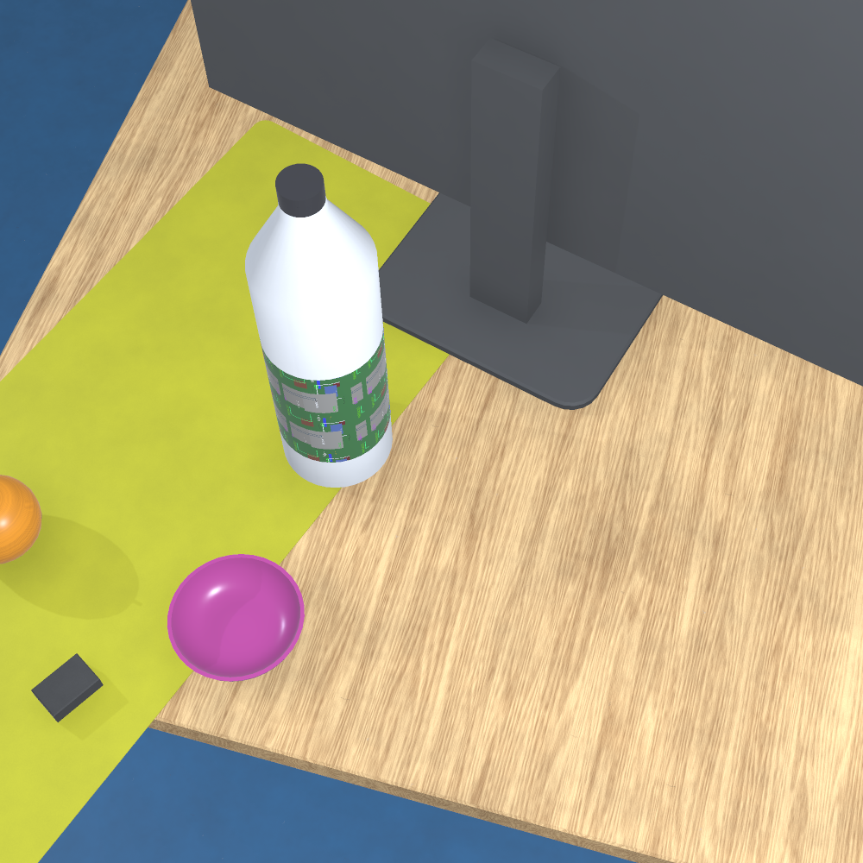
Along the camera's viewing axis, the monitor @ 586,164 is 1019 mm out.
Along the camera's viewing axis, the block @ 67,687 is 1014 mm out.
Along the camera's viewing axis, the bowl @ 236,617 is 1050 mm out.
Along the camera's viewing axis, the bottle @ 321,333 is 929 mm out.
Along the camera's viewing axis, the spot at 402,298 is 1191 mm out.
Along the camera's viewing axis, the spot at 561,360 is 1156 mm out.
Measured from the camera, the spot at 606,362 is 1153 mm away.
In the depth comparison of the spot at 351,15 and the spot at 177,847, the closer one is the spot at 351,15.
